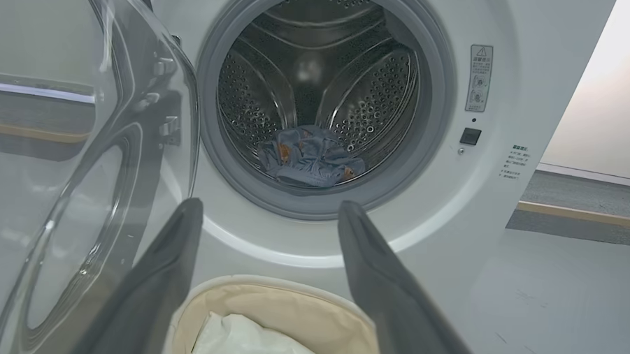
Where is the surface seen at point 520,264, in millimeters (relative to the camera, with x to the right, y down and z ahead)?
(605, 259, 1078)

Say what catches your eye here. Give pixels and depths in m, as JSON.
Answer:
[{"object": "steel drum", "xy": [323, 68], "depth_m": 0.679}]

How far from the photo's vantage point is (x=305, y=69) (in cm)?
67.6

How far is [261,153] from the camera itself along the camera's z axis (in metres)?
0.517

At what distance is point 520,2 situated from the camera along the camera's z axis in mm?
370

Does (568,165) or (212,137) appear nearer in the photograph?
(212,137)

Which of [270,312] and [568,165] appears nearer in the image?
[270,312]

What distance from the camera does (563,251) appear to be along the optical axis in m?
1.170

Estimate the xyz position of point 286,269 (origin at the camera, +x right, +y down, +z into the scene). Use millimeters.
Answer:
(-43, 135, 501)

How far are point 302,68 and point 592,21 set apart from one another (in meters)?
0.436

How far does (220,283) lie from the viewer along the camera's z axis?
0.462 metres

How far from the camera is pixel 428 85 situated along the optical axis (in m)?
0.421

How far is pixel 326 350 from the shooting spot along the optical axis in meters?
0.522

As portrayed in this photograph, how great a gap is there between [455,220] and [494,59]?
212 millimetres

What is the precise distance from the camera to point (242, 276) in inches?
18.86

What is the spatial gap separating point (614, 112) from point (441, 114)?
128.2 cm

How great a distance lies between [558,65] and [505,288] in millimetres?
737

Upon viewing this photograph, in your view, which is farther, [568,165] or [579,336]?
[568,165]
